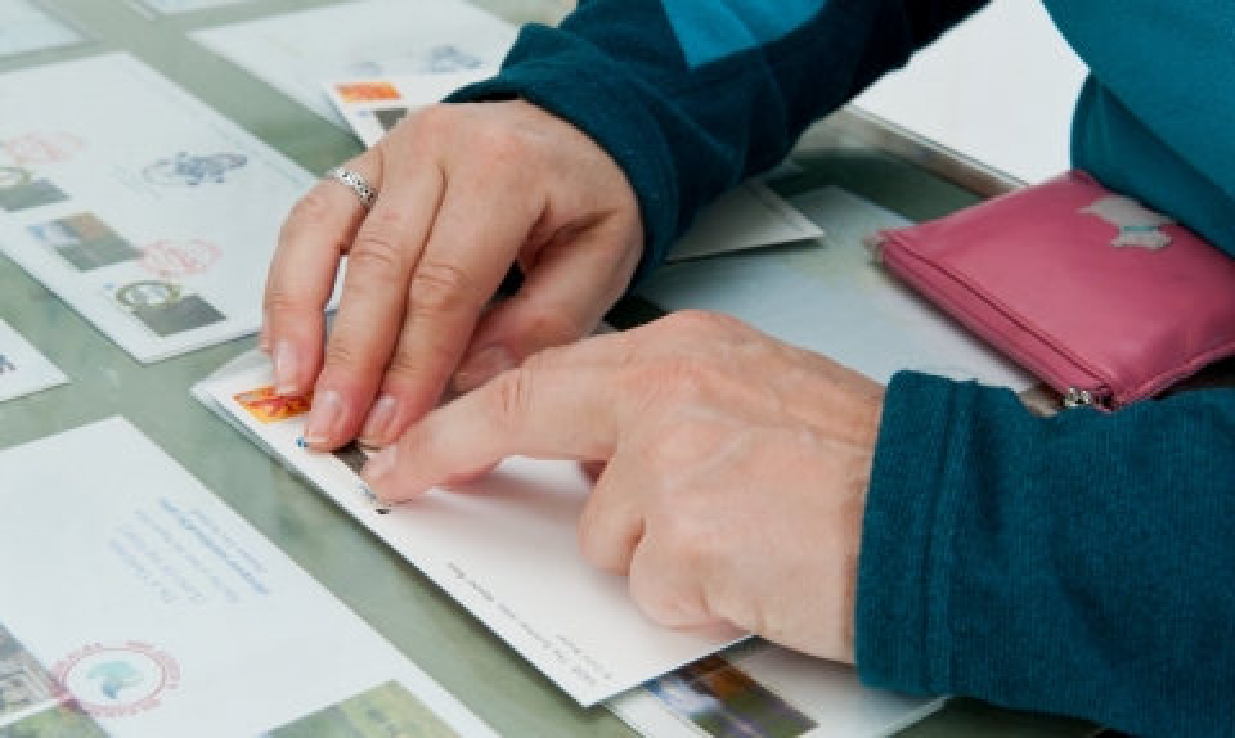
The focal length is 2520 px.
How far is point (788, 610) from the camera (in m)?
0.639
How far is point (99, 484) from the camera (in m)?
0.689
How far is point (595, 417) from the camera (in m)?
0.676
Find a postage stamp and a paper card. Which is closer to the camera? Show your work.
Postage stamp: at (163, 307), depth ≈ 78.8 cm
Paper card: at (497, 551), depth ≈ 68.0 cm
Depths: 68.0 < 78.8
Answer: paper card
